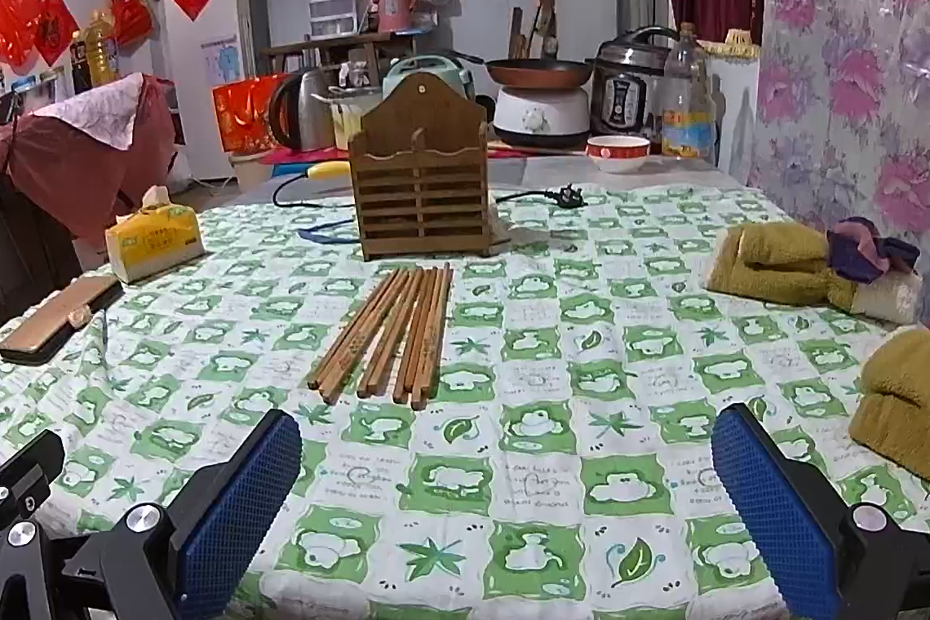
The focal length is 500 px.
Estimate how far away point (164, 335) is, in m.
0.380
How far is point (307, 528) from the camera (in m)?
0.207
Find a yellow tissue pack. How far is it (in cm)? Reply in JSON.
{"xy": [156, 238], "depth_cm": 50.6}
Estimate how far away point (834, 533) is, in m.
0.061
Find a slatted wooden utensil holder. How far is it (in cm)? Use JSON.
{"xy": [418, 146], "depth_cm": 50.5}
